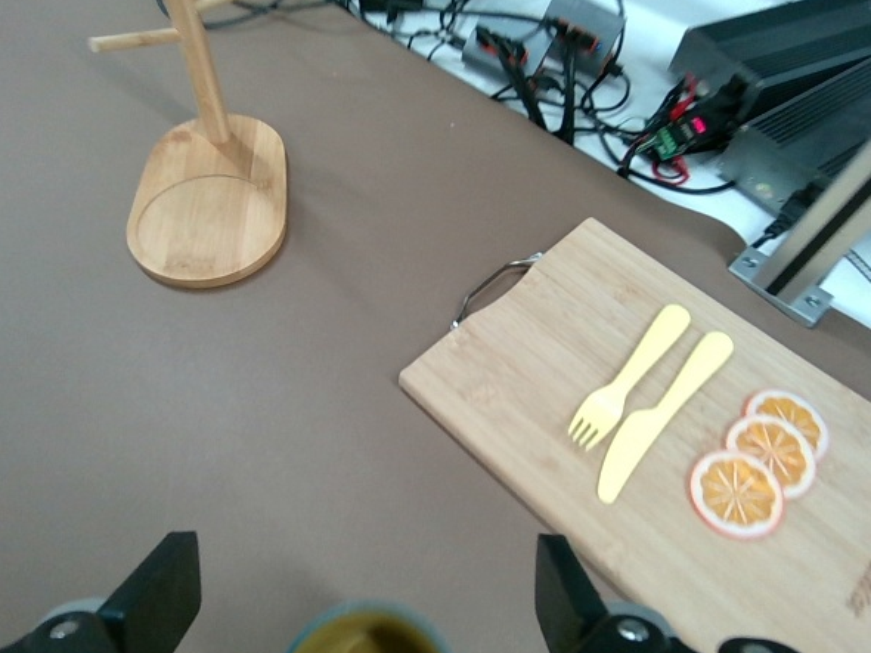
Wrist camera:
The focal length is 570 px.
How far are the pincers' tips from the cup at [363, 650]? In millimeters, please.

About 148 mm straight-line.

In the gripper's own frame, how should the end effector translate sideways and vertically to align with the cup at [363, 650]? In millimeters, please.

Go 10 mm left and 97 mm down.

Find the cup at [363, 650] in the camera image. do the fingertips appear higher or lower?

In the camera image, the fingertips appear higher than the cup at [363, 650].

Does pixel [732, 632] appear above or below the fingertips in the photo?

Pixel [732, 632] appears below the fingertips in the photo.

